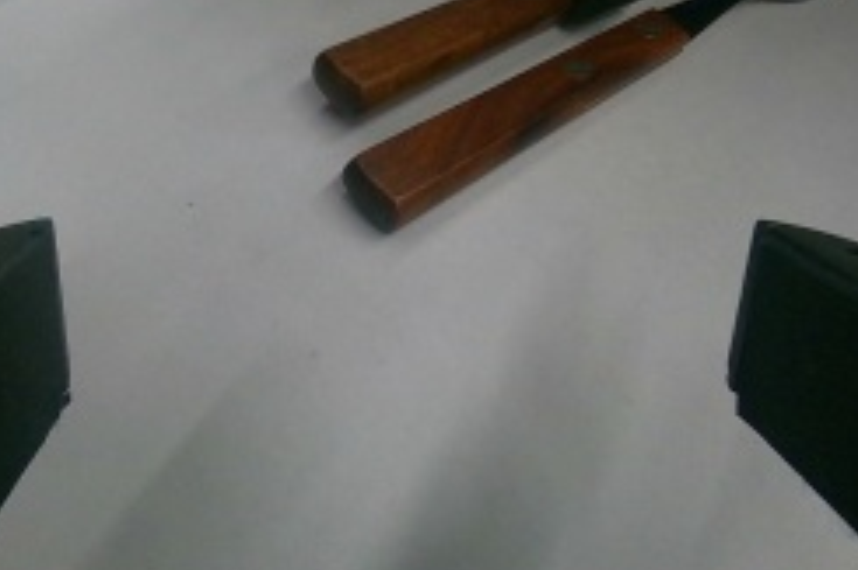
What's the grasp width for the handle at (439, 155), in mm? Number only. 15
